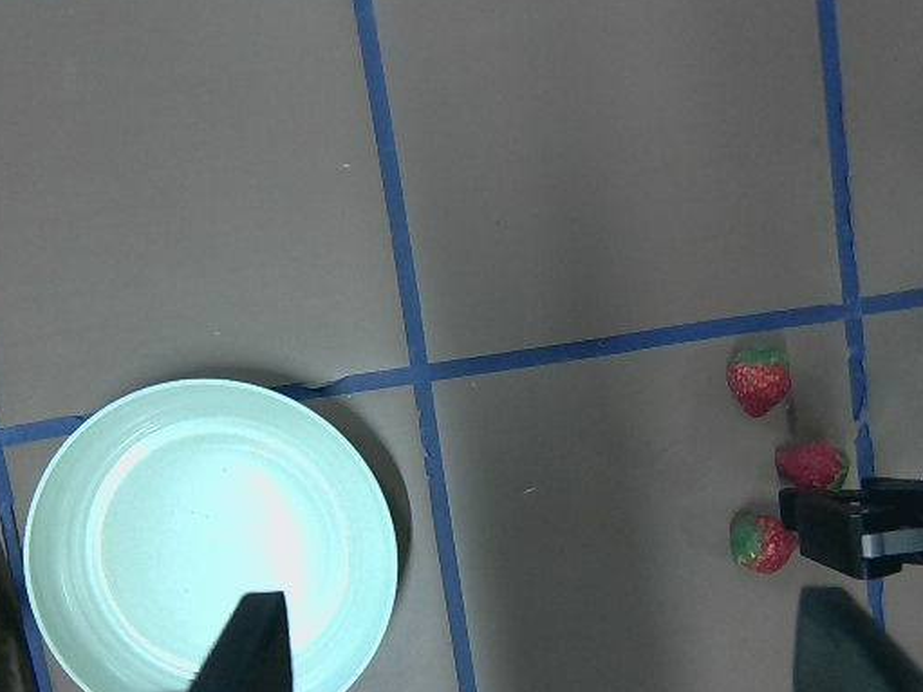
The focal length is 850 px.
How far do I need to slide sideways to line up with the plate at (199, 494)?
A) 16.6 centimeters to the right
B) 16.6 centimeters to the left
B)
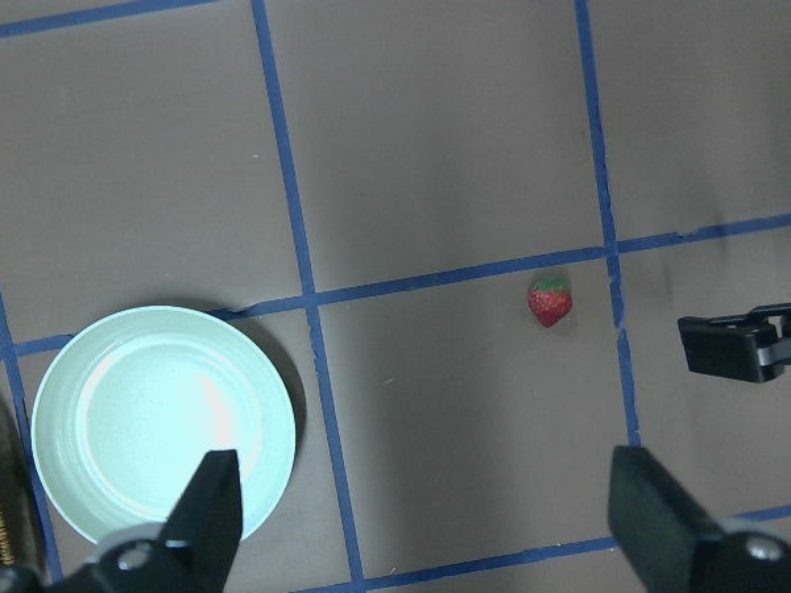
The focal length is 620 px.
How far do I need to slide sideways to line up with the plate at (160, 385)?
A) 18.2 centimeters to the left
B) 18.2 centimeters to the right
A)
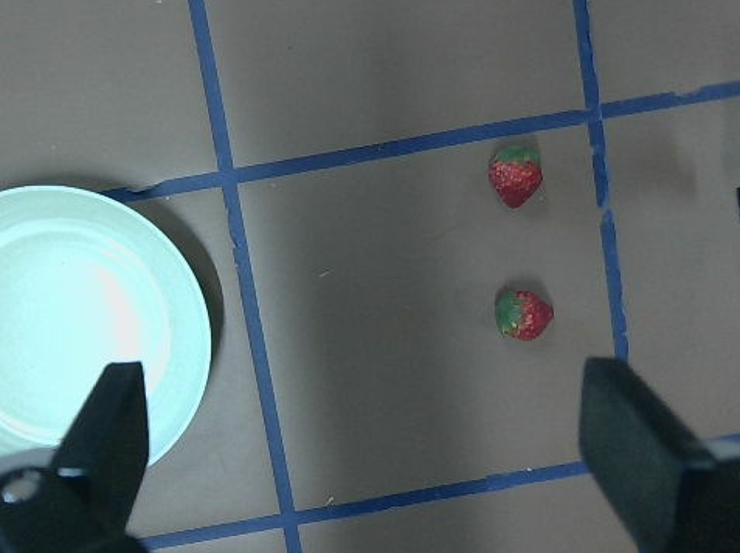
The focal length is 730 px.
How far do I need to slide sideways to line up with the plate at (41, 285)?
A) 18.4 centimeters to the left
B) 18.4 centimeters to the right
A)
